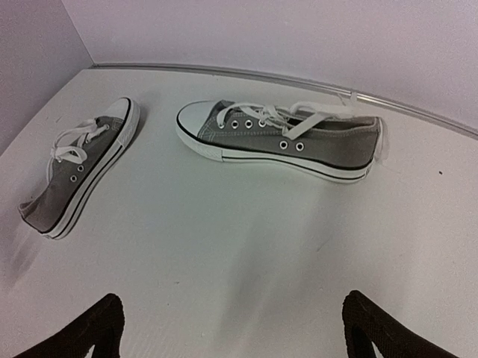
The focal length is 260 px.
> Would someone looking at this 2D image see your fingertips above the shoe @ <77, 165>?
No.
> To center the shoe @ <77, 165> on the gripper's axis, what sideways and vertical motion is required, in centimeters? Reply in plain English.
To line the gripper up with the shoe @ <77, 165> in its own frame, it should move 20.9 cm left and 2.9 cm down.
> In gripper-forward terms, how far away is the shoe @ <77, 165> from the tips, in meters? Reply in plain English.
The axial distance from the jaws to the shoe @ <77, 165> is 0.215 m.
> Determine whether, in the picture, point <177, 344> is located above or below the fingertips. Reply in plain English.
In the picture, point <177, 344> is below the fingertips.
